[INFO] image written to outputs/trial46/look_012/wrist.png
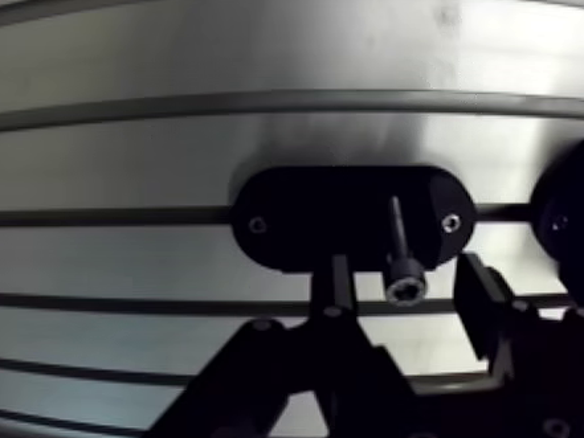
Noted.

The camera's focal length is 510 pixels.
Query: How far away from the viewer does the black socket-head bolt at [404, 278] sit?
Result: 170 millimetres
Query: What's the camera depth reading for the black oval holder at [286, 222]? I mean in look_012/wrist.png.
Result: 211 millimetres
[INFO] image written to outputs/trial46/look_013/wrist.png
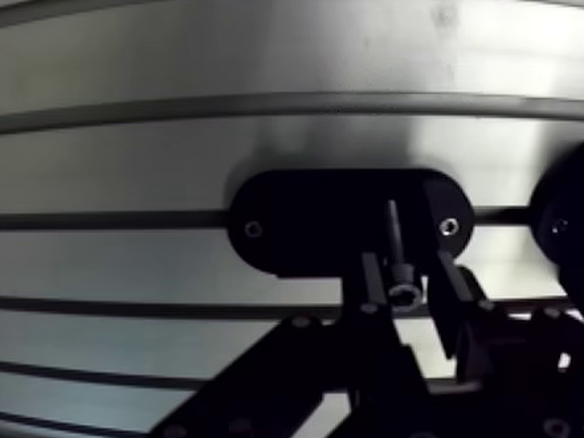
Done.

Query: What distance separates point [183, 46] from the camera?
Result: 191 millimetres
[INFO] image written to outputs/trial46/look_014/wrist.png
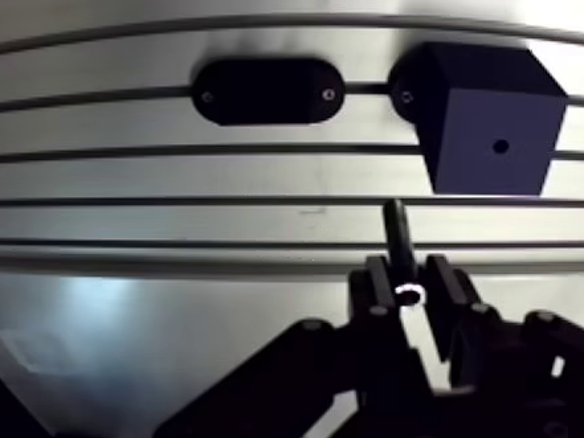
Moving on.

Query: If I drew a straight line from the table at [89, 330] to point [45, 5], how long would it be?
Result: 356 millimetres
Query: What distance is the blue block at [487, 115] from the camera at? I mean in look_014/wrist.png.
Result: 269 millimetres
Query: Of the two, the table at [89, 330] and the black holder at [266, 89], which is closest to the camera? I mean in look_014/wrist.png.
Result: the black holder
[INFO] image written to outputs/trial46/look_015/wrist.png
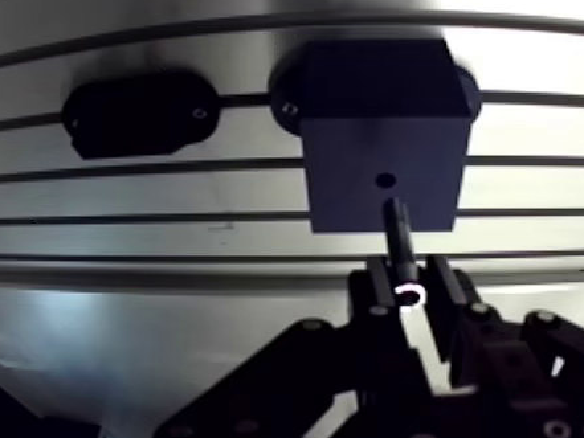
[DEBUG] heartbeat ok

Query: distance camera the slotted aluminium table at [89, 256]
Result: 421 millimetres
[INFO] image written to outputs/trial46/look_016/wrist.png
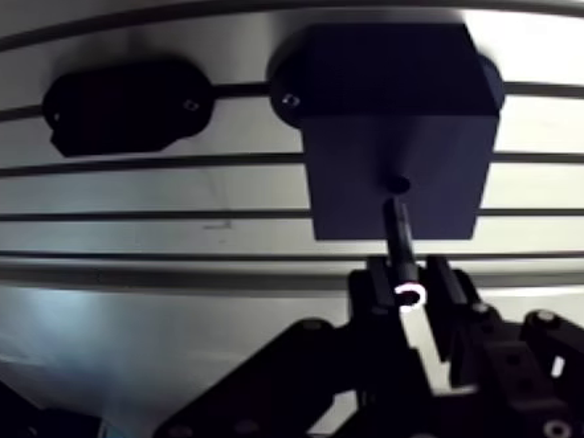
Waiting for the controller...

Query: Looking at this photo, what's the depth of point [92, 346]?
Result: 512 millimetres
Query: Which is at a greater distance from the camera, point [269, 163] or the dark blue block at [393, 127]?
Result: point [269, 163]
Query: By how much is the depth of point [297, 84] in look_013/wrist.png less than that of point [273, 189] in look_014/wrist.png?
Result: 206 millimetres
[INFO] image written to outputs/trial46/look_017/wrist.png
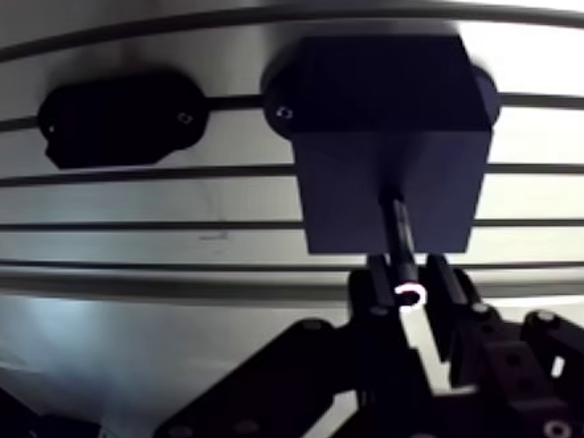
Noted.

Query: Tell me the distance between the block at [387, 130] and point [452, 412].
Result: 110 millimetres
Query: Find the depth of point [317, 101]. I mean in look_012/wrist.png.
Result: 208 millimetres
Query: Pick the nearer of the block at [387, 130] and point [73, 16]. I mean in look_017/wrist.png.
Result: the block at [387, 130]
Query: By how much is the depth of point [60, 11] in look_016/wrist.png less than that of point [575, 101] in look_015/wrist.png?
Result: 47 millimetres
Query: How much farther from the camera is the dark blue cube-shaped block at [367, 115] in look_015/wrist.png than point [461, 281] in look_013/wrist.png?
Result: 58 millimetres
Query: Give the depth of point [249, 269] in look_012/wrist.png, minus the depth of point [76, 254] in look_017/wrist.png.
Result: -151 millimetres
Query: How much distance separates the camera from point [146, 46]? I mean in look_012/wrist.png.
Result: 195 millimetres
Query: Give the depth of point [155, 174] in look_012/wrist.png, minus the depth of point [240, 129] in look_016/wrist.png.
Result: -63 millimetres
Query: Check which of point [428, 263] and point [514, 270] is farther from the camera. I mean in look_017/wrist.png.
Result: point [514, 270]
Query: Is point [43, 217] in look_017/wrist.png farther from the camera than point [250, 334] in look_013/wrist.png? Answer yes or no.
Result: yes
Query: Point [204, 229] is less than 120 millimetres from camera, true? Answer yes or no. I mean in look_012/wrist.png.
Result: no
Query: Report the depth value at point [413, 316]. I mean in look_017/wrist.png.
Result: 395 millimetres
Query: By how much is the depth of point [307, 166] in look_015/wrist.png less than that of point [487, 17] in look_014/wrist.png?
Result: 65 millimetres
